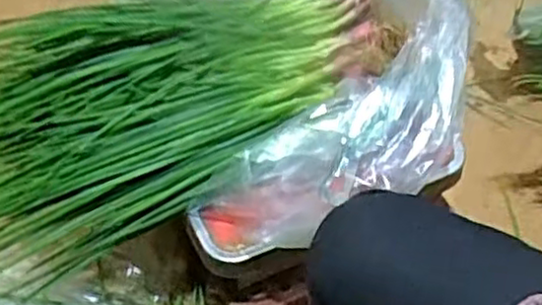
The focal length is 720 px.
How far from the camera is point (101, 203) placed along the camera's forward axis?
2.316 feet

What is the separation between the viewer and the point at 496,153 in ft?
3.426

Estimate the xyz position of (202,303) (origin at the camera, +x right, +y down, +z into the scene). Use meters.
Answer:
(-0.080, 0.176, 0.831)

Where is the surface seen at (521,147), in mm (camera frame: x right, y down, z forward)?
(368, -7, 1054)

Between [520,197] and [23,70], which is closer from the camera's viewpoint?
[23,70]

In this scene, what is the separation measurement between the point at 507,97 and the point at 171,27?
0.575 m

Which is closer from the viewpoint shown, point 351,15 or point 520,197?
point 351,15

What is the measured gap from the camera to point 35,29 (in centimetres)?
79.8

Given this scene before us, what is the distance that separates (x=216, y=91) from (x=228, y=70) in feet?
0.093

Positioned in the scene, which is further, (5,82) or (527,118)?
(527,118)

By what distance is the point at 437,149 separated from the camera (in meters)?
0.614

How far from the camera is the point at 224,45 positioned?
0.775m

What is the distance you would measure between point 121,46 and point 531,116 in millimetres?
634

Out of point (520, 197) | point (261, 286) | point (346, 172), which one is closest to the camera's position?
point (346, 172)

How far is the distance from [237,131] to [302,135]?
9.6cm

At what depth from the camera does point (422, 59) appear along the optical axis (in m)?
0.646

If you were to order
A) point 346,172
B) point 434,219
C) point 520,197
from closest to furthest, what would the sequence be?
point 434,219 → point 346,172 → point 520,197

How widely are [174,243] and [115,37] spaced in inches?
9.64

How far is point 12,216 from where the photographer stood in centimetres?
71.0

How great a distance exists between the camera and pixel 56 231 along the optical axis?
705 mm

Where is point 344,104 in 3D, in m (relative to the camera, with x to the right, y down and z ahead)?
(0.066, -0.043, 0.646)

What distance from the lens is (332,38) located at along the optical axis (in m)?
0.788

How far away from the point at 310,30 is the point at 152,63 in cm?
17.6
